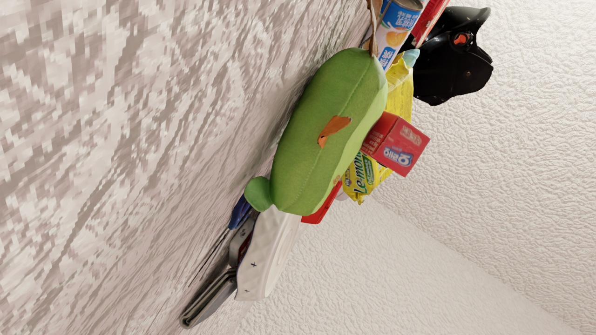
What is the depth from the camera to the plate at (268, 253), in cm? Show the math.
Opposite edges: (274, 206), (236, 300)
True span parallel to the image plane: about 16.5 cm
Span in pixels = sqrt((274 - 236)^2 + (300 - 206)^2) = 101 px
Focal length: about 430 px
Depth = focal length * true span / span in pixels = 430 * 16.5 / 101 = 70.2 cm
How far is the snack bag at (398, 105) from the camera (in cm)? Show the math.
Opposite edges: (419, 50), (355, 202)
True span parallel to the image plane: about 29.3 cm
Span in pixels = sqrt((419 - 355)^2 + (202 - 50)^2) = 165 px
Depth = focal length * true span / span in pixels = 430 * 29.3 / 165 = 76.4 cm
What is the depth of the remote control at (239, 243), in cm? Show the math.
Opposite edges: (254, 215), (229, 266)
True span parallel to the image plane: about 9.0 cm
Span in pixels = sqrt((254 - 229)^2 + (266 - 215)^2) = 57 px
Depth = focal length * true span / span in pixels = 430 * 9.0 / 57 = 67.9 cm
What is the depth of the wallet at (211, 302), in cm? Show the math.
Opposite edges: (236, 268), (181, 326)
True span parallel to the image plane: about 12.5 cm
Span in pixels = sqrt((236 - 181)^2 + (326 - 268)^2) = 80 px
Depth = focal length * true span / span in pixels = 430 * 12.5 / 80 = 67.2 cm
